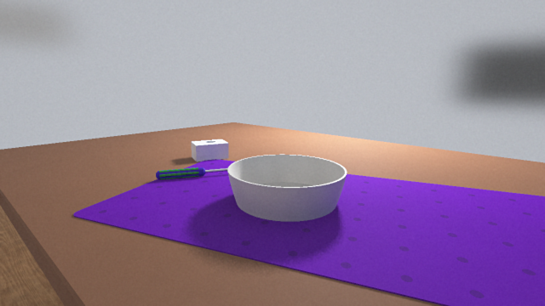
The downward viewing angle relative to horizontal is 13 degrees.
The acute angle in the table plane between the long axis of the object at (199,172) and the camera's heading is 71 degrees.
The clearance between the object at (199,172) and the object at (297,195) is 5.8 centimetres.
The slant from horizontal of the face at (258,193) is 79 degrees.
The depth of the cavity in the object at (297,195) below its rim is 3.8 centimetres.
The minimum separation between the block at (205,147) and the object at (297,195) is 16.1 centimetres.
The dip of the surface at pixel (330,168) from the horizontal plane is 79 degrees.
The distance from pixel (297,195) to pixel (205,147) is 29.5 centimetres.
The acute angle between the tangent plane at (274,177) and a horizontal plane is 74 degrees.
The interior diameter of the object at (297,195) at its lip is 13.6 centimetres.
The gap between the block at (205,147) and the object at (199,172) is 8.8 centimetres.
